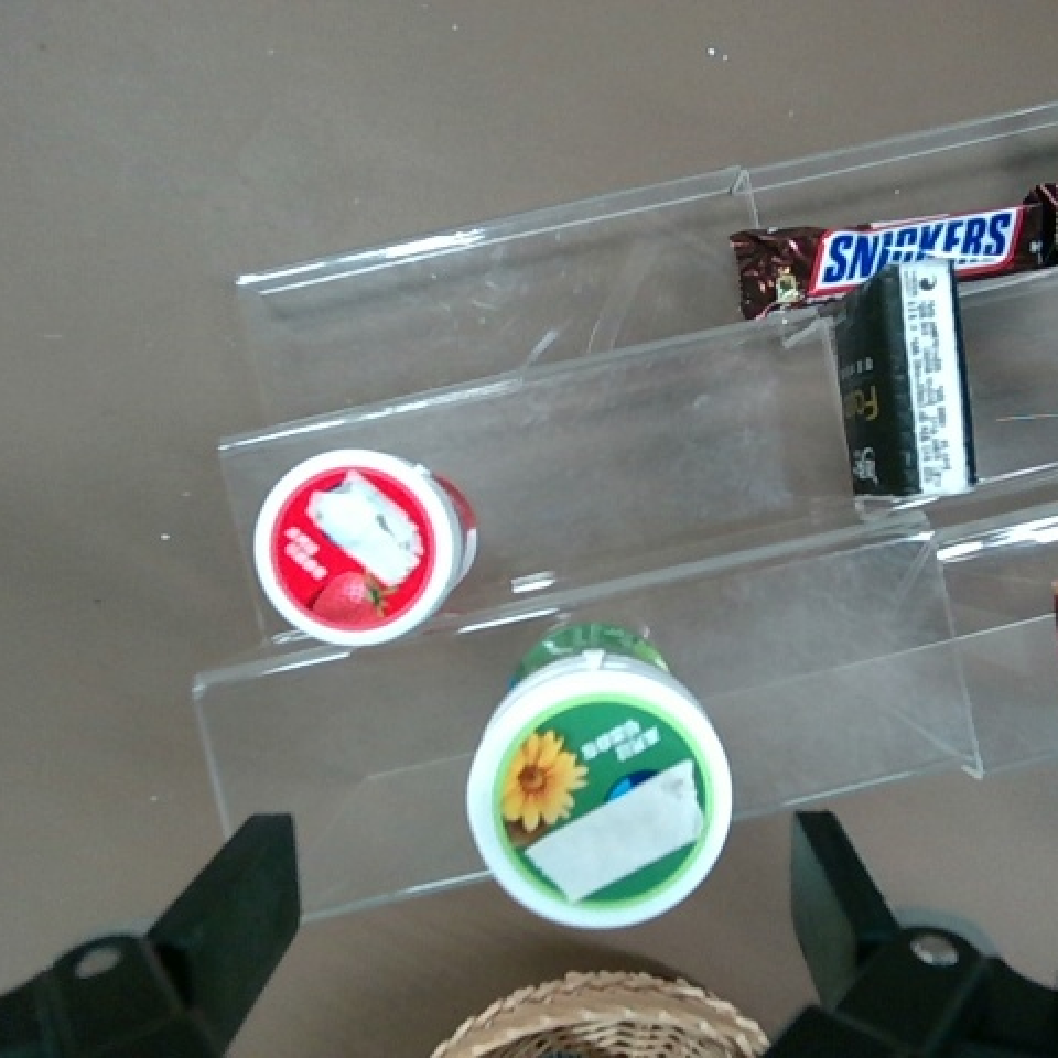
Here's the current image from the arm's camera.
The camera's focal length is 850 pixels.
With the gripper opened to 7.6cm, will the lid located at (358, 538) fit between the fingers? Yes.
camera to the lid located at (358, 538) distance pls Around 23.2cm.
